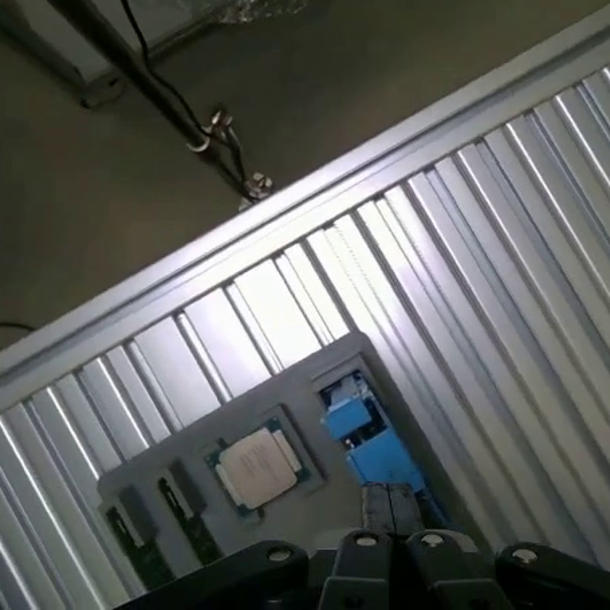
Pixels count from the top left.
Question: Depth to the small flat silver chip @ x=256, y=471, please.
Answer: Seen from the camera, the small flat silver chip @ x=256, y=471 lies at a depth of 33.2 centimetres.

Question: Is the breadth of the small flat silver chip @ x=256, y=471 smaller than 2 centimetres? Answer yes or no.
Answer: no

